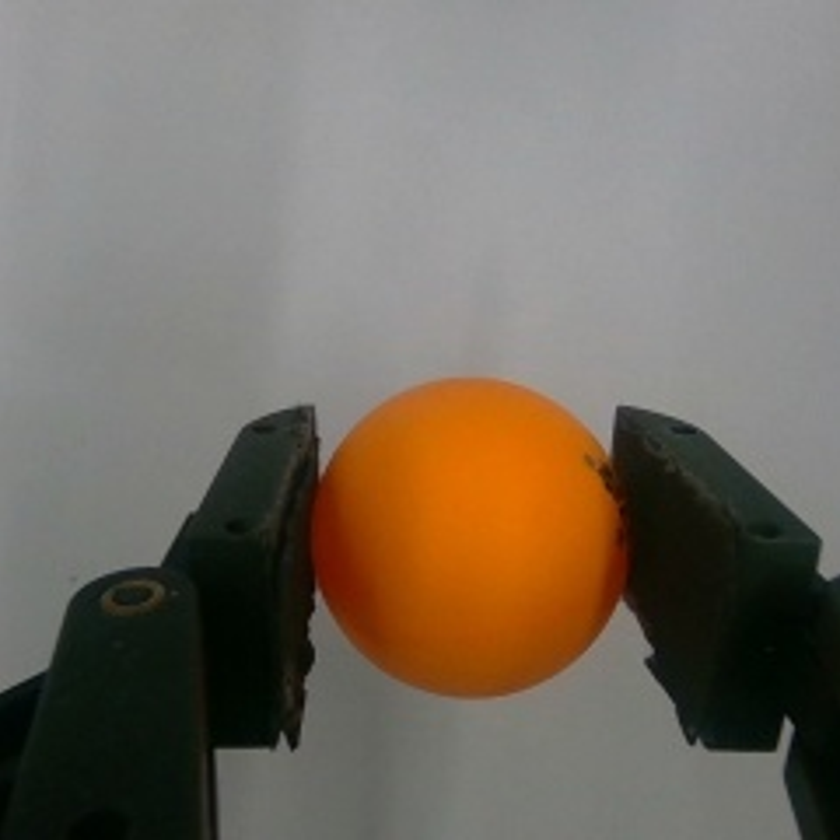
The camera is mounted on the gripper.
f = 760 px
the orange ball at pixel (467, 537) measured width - 3.3 centimetres
